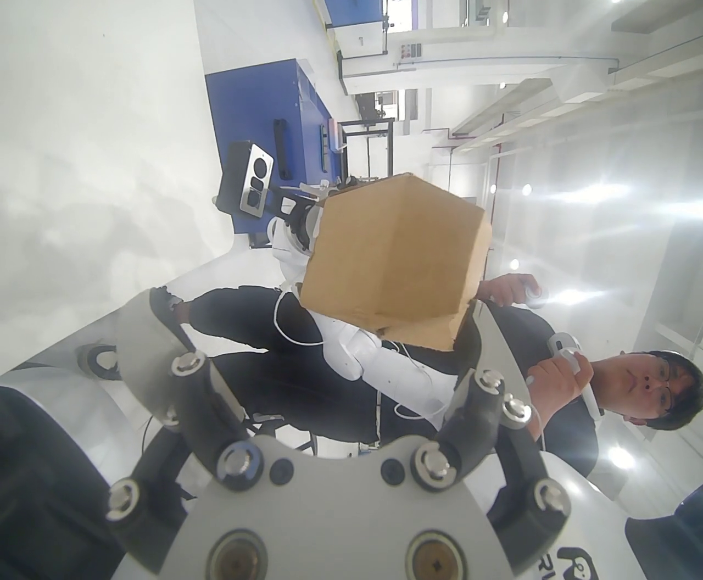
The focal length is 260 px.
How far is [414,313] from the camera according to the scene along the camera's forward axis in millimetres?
113

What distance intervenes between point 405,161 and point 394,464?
7885mm

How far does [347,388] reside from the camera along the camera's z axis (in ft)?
2.216

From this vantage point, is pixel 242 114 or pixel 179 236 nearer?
pixel 179 236

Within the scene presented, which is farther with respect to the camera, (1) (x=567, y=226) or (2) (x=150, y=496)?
(1) (x=567, y=226)

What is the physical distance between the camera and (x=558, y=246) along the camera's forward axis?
4.979 metres

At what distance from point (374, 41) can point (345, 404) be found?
6.017 meters

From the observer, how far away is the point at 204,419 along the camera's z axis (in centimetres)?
6.5

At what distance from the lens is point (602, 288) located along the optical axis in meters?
4.190

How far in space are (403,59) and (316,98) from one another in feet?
17.733

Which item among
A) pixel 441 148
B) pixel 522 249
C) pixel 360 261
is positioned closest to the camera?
pixel 360 261

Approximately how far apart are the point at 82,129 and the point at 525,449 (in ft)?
1.560

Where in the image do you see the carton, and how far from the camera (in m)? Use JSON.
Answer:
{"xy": [392, 257], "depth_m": 0.118}

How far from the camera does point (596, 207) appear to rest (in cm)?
425.4

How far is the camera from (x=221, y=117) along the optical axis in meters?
0.636

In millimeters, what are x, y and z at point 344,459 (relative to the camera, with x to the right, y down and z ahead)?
(1, 41, 62)

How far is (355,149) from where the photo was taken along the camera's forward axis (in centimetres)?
539.6

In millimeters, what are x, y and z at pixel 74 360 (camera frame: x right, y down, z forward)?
(-899, 238, 827)
